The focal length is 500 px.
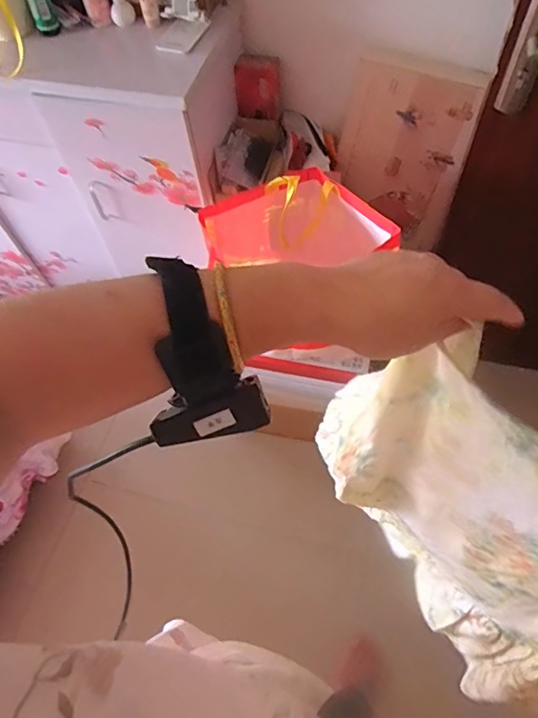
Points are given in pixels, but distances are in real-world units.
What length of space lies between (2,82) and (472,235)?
98.8 cm

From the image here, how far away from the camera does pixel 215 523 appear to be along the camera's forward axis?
1643 mm

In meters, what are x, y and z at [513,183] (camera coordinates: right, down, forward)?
(0.480, -0.345, 0.973)

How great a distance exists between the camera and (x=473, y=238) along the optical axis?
110.3 centimetres

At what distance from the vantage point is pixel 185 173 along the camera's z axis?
947 millimetres

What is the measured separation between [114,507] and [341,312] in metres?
1.487

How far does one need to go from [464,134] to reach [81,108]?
0.735 m

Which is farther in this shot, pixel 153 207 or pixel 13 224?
pixel 13 224

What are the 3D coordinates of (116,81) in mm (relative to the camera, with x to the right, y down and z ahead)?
(-311, -564, 1004)

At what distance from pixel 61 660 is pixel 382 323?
22.4 cm

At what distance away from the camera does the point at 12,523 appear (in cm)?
124.9

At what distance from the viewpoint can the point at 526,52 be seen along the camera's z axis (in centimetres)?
74.1

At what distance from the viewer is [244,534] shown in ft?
5.482

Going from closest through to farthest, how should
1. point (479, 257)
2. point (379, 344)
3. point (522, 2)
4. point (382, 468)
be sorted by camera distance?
1. point (379, 344)
2. point (382, 468)
3. point (522, 2)
4. point (479, 257)

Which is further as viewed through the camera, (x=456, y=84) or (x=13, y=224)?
(x=13, y=224)

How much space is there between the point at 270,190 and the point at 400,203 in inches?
15.53

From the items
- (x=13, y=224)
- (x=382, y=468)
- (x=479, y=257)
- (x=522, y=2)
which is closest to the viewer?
(x=382, y=468)

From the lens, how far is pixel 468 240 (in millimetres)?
1113

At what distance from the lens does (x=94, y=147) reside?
3.162 ft

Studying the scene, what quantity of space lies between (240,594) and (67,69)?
58.16 inches

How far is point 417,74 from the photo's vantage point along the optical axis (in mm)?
924

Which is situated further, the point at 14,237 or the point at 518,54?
the point at 14,237

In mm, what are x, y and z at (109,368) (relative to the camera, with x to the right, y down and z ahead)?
(-85, 5, 269)
